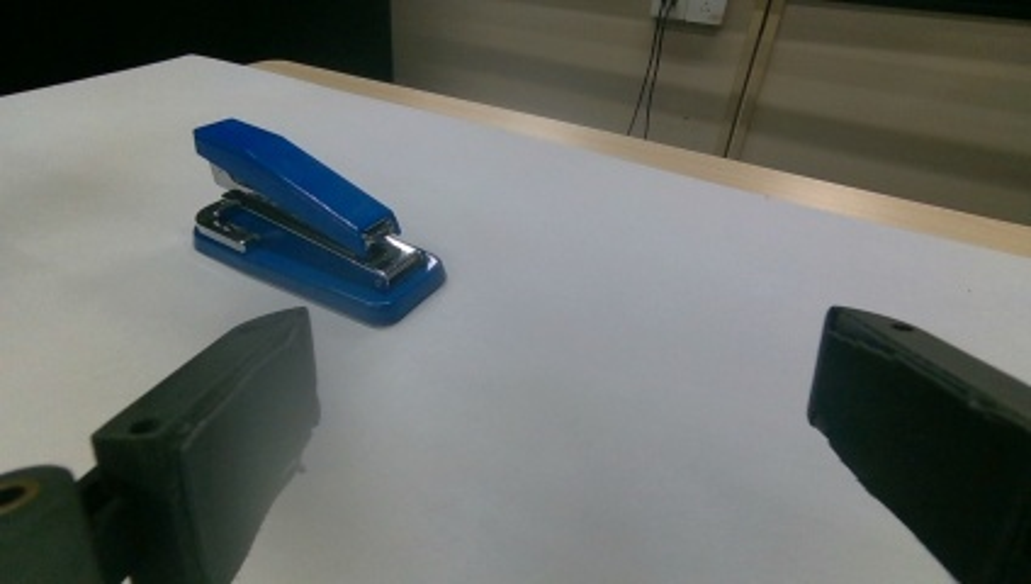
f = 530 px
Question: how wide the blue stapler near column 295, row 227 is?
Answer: 5.7 centimetres.

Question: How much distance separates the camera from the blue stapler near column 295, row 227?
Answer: 24.8 centimetres.

